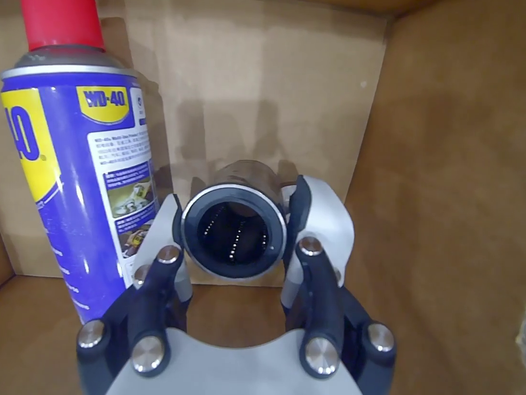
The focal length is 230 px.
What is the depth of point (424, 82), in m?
0.11
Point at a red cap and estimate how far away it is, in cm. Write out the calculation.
Position in the image: (59, 10)
Opposite edges: (23, 15), (97, 14)
Size in pixels = sqrt((97 - 23)^2 + (15 - 14)^2) = 74 px
Real size ≈ 3.1 cm
Distance = focal length * real size / size in pixels = 230 * 3.1 / 74 = 9.6 cm
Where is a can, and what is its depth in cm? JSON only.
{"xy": [74, 107], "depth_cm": 9.3}
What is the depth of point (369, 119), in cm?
15.7
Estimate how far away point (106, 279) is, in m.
0.12
